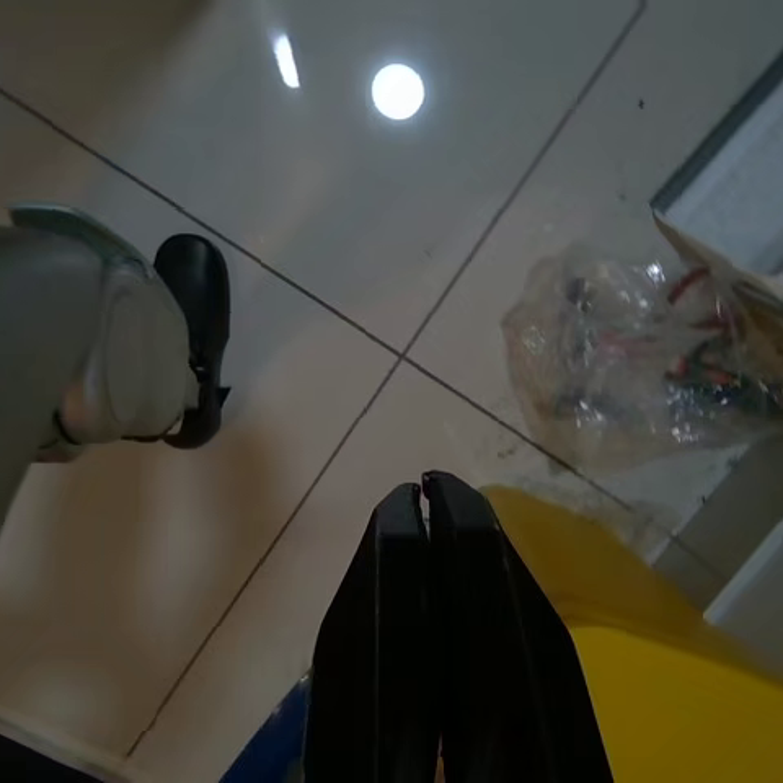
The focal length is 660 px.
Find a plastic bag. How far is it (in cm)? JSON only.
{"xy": [635, 366], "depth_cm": 59.9}
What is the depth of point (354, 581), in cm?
8.0
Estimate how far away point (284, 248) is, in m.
0.62
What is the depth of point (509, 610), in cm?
7.3
